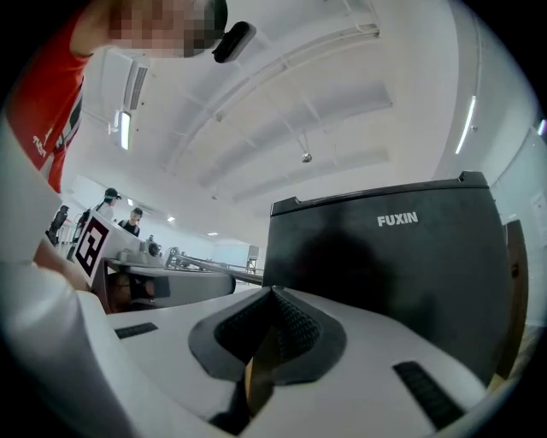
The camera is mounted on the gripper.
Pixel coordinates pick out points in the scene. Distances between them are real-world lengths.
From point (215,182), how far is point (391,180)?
Approx. 5.76 m.

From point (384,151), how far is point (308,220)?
Approx. 3.88 m.

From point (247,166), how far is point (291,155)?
Approx. 1.35 m.

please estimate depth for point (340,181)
Approx. 3.71 m.

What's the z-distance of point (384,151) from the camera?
Approx. 2.42 m.

